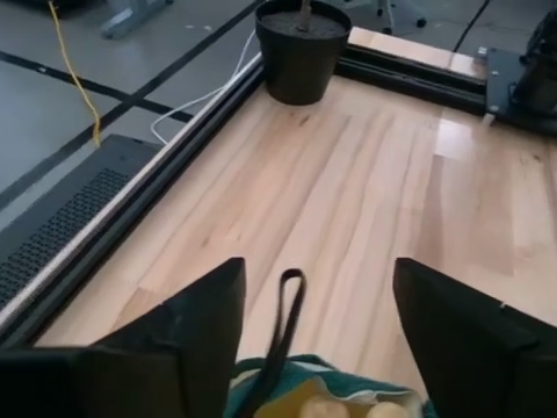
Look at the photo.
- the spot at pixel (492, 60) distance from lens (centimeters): 58.5
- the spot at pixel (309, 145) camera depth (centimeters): 44.8
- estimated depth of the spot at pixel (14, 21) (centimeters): 231.4
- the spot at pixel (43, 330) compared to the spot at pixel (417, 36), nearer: spot at pixel (43, 330)
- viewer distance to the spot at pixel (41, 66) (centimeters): 202.3
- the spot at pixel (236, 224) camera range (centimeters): 36.0
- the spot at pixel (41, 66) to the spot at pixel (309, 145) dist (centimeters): 215.3
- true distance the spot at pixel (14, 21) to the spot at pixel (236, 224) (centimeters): 275.6
